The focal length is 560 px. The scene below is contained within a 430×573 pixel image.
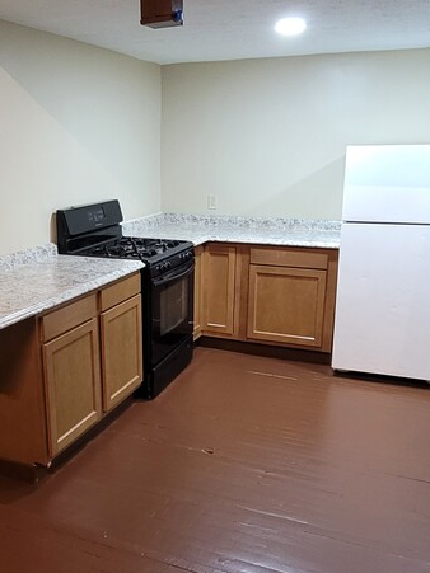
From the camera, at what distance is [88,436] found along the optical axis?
3.08 metres

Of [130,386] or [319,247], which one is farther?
[319,247]

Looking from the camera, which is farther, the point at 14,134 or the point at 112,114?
the point at 112,114

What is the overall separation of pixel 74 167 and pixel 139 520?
2368mm

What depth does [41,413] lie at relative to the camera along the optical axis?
2563mm

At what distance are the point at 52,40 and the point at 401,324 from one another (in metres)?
2.94

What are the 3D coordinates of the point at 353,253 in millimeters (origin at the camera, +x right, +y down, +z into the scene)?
(923, -220, 3995)

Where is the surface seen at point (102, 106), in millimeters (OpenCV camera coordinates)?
(-829, -1306, 4038)

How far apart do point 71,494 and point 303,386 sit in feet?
6.37

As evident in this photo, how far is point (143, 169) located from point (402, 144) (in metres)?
2.02

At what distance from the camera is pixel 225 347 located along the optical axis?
4679mm

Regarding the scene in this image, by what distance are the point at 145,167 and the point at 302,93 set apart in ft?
4.52

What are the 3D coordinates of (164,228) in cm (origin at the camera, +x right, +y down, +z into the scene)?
(-46, -52, 498)

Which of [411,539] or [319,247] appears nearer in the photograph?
[411,539]

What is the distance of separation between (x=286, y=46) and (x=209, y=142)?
1.06 metres

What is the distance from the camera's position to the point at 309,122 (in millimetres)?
4613

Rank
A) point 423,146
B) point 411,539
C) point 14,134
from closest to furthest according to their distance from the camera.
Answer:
1. point 411,539
2. point 14,134
3. point 423,146

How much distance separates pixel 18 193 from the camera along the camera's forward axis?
3.21m

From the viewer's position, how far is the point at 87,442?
3057 mm

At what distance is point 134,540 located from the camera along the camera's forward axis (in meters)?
2.24

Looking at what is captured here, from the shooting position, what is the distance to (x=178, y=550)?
2.20 m

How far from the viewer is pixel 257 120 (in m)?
4.73

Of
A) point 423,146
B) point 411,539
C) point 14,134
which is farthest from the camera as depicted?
point 423,146
